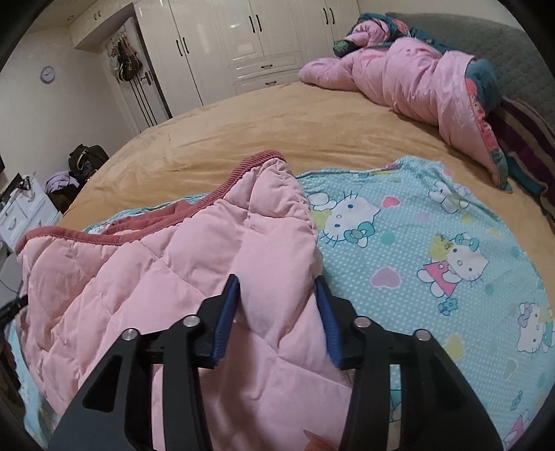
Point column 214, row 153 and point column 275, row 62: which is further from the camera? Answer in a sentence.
Of point column 214, row 153 and point column 275, row 62, the more remote from the camera is point column 275, row 62.
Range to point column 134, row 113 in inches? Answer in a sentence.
Along the camera's viewing axis, point column 134, row 113 is 91.0 inches out.
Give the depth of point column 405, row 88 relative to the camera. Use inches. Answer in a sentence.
The depth at point column 405, row 88 is 16.6 inches.
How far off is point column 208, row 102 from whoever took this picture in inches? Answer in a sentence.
From the viewpoint of this photo, point column 208, row 102 is 79.7 inches away.
